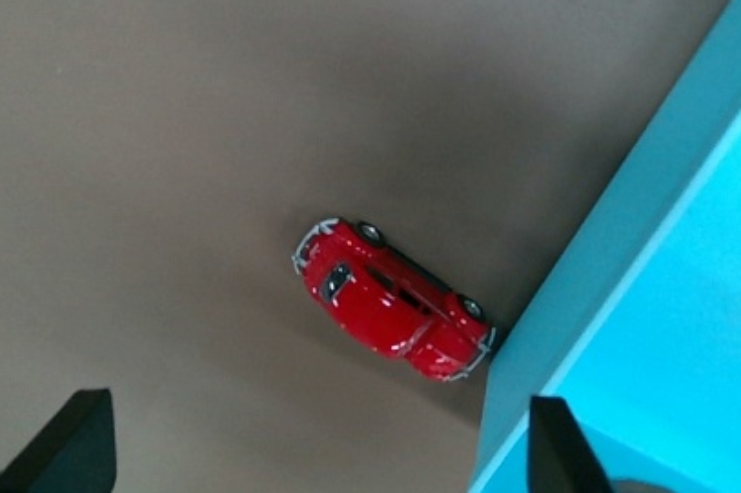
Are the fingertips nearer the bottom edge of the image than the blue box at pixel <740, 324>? yes
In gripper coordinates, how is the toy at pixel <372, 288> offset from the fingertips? right by 1.2 cm, down by 3.0 cm and forward by 19.3 cm
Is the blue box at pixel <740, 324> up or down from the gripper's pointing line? down
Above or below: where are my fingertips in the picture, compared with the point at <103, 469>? above
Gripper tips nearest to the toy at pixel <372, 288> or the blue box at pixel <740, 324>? the toy
